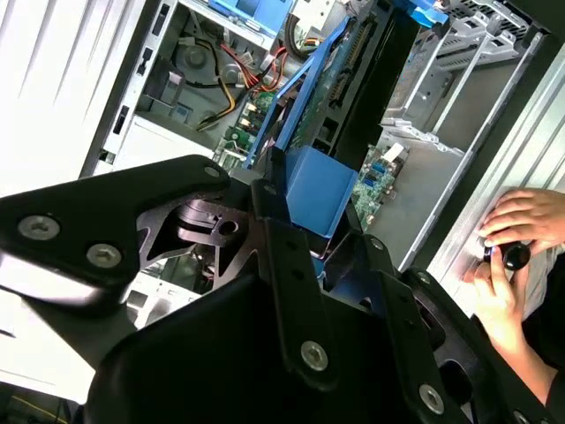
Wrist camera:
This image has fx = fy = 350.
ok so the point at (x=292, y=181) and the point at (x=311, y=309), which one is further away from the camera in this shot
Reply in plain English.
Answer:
The point at (x=292, y=181), by depth.
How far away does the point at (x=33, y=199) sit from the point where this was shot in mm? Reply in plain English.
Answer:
The camera is 69 millimetres from the point at (x=33, y=199).
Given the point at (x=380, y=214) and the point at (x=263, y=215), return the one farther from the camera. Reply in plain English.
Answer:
My answer is the point at (x=380, y=214).
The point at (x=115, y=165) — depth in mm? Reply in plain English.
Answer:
It's about 325 millimetres away.
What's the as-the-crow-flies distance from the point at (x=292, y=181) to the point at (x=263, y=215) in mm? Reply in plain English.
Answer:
Somewhere around 32 millimetres.
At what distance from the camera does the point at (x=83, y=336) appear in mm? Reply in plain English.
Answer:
About 62 millimetres from the camera.
